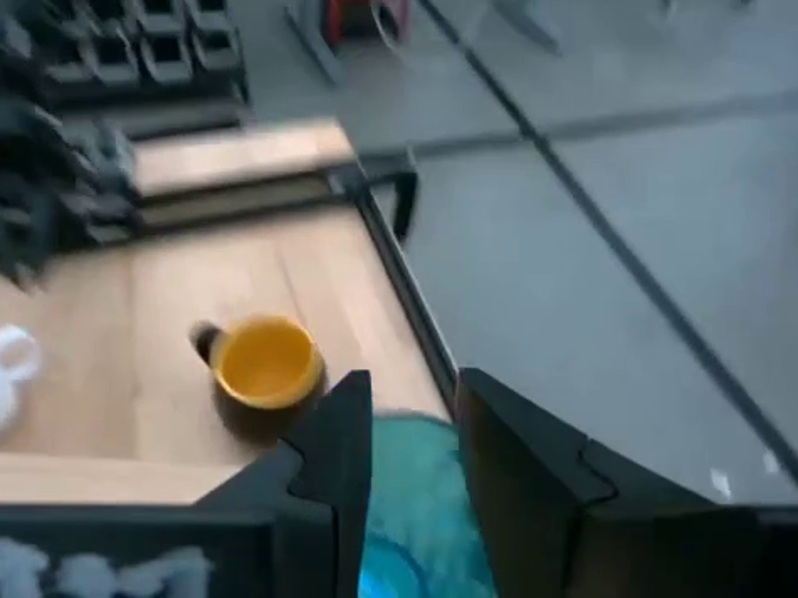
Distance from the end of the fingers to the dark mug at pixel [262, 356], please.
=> 15.5 inches
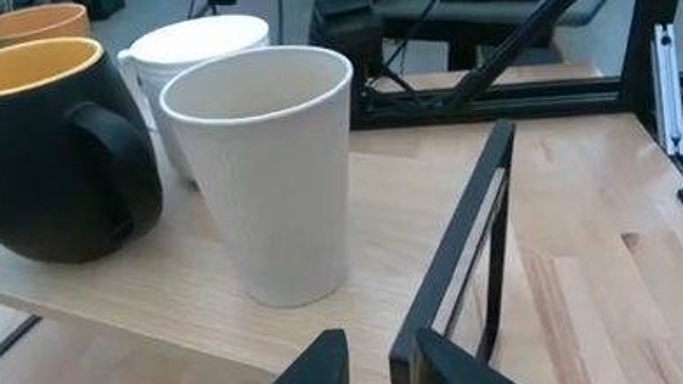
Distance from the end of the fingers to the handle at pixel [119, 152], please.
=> 7.9 inches
